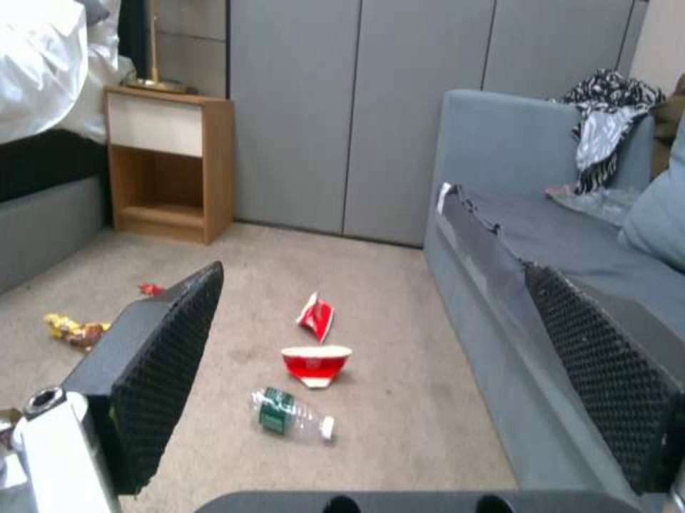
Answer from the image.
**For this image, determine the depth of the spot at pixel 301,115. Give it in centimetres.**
That's 169.8 cm.

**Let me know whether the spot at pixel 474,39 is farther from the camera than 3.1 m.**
No

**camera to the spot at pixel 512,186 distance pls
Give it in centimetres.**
About 151.2 cm.

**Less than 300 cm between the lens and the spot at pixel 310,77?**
Yes

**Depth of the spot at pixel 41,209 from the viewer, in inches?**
Approximately 42.9 in.

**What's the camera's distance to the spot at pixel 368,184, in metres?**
Its depth is about 1.775 m.

